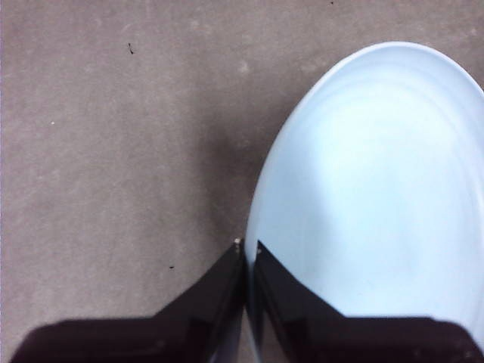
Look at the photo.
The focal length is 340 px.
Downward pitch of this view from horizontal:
72 deg
